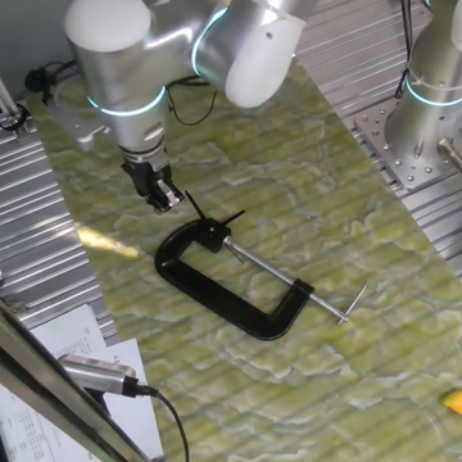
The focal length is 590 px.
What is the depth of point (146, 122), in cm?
78.8
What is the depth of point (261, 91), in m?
0.730
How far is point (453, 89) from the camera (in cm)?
108.4
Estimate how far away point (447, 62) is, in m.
1.028
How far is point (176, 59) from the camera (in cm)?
72.3
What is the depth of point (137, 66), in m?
0.699
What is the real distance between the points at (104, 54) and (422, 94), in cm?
63.7
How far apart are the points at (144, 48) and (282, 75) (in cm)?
17.0
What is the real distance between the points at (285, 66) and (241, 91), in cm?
6.8
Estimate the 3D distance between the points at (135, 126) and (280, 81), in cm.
20.4
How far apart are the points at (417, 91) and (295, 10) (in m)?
0.493
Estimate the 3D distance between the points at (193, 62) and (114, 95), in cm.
10.4
